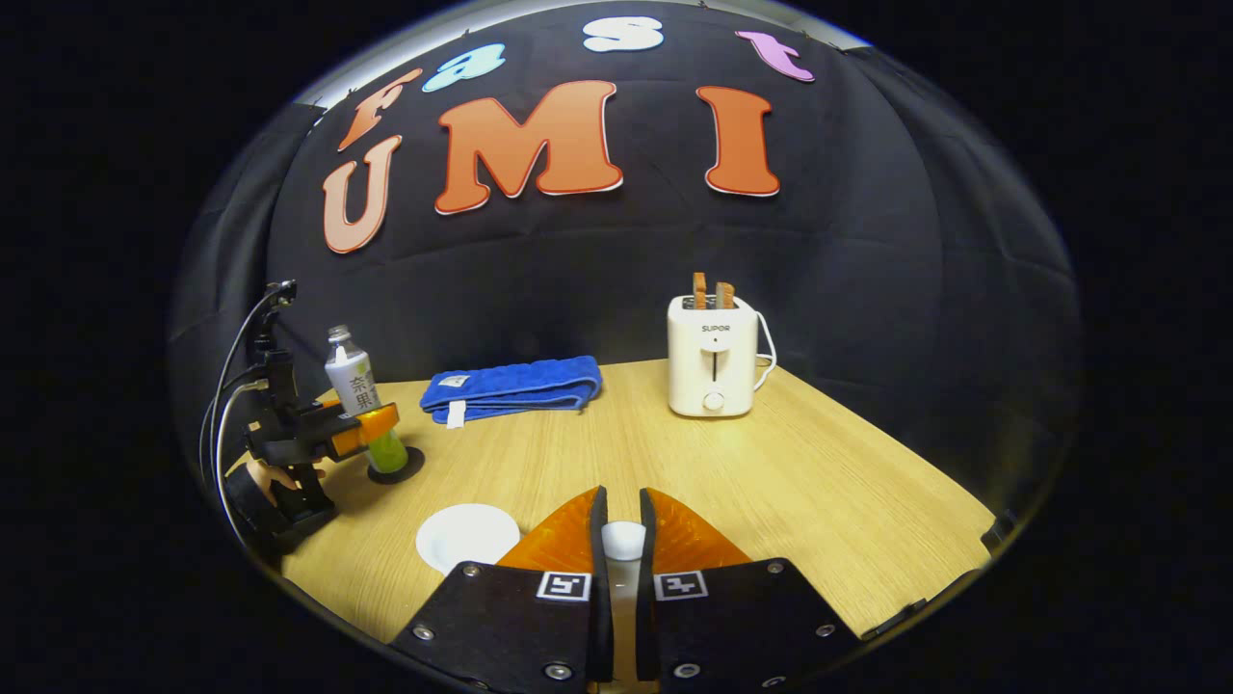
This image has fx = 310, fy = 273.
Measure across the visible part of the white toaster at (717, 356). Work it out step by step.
Physical span ≈ 12.4 cm
Edges: (668, 356), (755, 356)
Apparent span = 755 - 668 = 87 px
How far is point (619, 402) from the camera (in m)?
0.53
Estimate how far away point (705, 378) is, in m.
0.42
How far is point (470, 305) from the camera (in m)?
0.61
